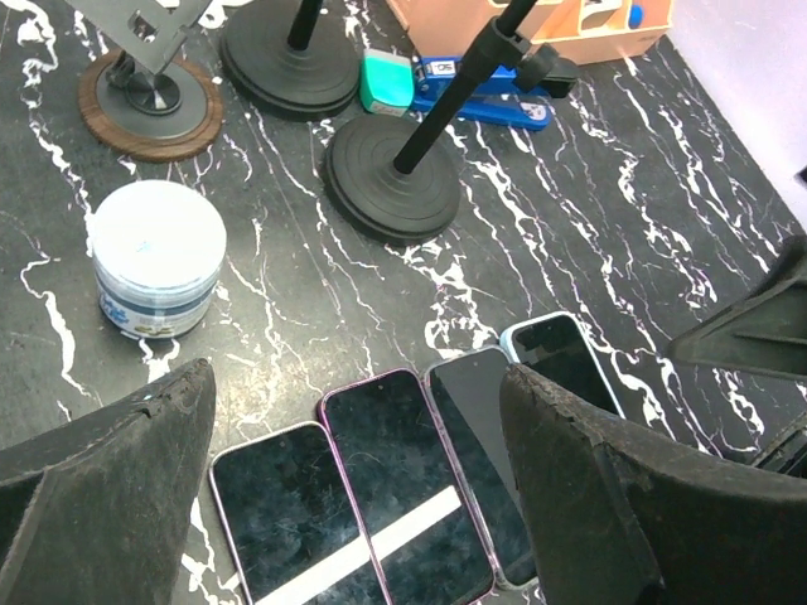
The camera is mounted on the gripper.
| sideways alignment to the wooden disc at pixel (149,150) | Left by 13.9 cm. |
| the phone at pixel (431,560) forward offset from the gripper tips along the tool axis | 0.9 cm. |
| the phone at pixel (431,560) left/right of gripper | Right. |
